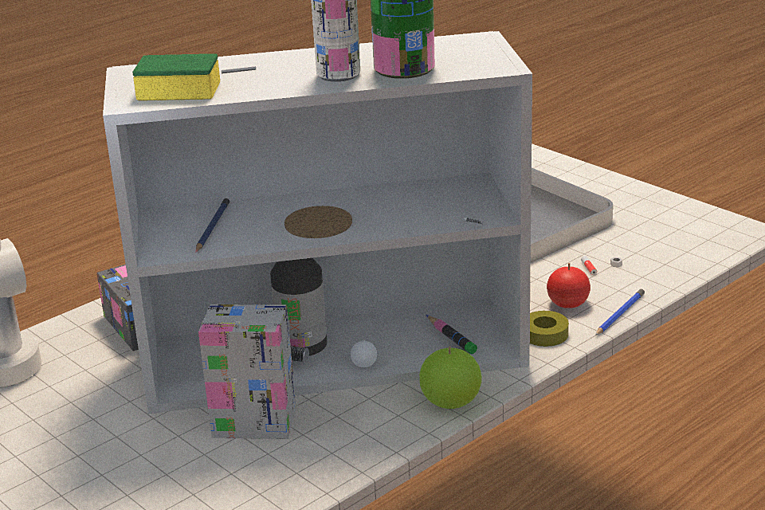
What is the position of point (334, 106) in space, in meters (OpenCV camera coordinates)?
(-0.063, -0.193, 1.694)

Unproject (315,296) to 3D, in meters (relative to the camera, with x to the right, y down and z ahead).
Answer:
(-0.088, 0.054, 1.716)

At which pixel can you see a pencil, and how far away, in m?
(212, 224), 1.649 m

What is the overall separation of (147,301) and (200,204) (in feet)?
0.483

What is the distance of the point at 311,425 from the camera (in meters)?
1.627

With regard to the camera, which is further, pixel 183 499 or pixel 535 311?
pixel 535 311

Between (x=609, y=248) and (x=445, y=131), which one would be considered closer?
(x=445, y=131)

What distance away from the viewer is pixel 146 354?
1.625 metres

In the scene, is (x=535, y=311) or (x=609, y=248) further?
(x=609, y=248)

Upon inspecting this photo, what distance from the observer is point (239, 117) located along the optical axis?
168.1 cm

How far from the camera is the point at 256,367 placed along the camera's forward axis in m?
1.557

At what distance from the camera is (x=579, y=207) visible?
84.26 inches

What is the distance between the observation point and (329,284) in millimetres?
1812

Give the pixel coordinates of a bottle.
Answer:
(301,301)

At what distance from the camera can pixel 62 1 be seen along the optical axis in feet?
19.115

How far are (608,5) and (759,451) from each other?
310.7 centimetres

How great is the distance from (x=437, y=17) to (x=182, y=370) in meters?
3.860

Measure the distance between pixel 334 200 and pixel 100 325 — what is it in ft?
1.358

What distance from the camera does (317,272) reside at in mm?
1712
